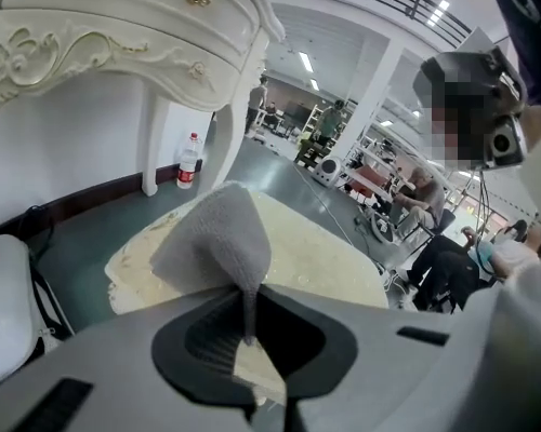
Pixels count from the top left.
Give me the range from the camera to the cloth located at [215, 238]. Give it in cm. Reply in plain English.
Relative to the camera, the cloth located at [215, 238] sits at a depth of 9.9 cm.

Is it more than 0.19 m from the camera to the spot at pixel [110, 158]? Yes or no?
yes

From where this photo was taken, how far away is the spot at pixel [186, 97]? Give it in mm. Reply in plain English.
In camera coordinates, the spot at pixel [186, 97] has a depth of 190 mm.

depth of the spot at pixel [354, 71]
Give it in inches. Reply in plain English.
Along the camera's viewing axis, the spot at pixel [354, 71] is 115.0 in out.

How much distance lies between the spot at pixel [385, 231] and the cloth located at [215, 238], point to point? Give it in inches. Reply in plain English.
The Euclidean distance from the spot at pixel [385, 231] to the cloth located at [215, 238] measures 85.3 in.

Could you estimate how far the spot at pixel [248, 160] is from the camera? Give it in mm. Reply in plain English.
The depth of the spot at pixel [248, 160] is 1688 mm.

